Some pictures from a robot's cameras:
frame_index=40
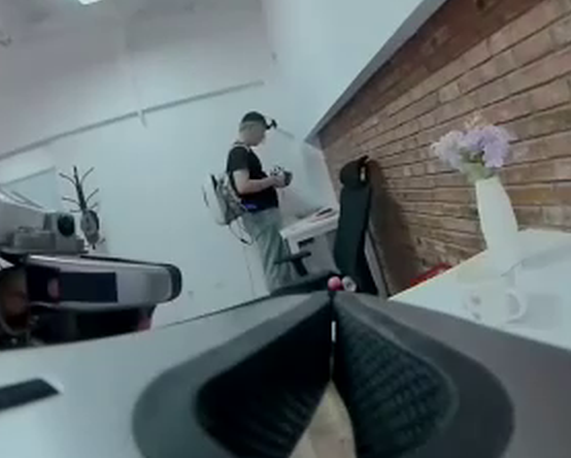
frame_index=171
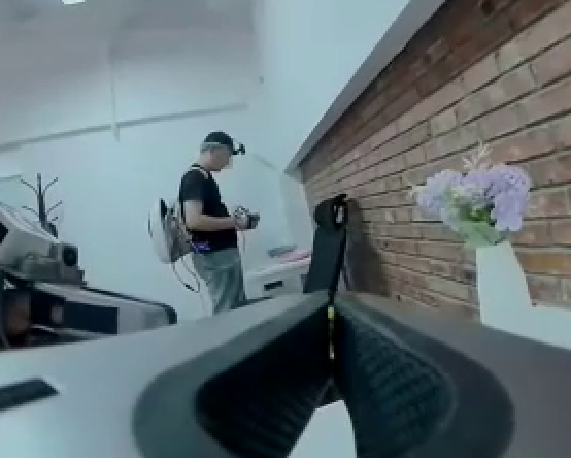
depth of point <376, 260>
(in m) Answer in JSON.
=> {"answer_m": 1.45}
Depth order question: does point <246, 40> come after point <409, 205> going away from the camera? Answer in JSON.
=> {"answer": true}
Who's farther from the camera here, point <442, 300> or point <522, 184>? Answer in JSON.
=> {"answer": "point <442, 300>"}
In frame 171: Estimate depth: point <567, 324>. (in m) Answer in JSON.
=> {"answer_m": 0.45}
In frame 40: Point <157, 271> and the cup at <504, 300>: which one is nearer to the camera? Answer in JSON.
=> {"answer": "point <157, 271>"}
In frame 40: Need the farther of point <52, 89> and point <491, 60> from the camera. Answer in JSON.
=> {"answer": "point <52, 89>"}
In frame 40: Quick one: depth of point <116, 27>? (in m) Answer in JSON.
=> {"answer_m": 2.67}
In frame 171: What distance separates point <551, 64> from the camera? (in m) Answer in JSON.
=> {"answer_m": 0.36}
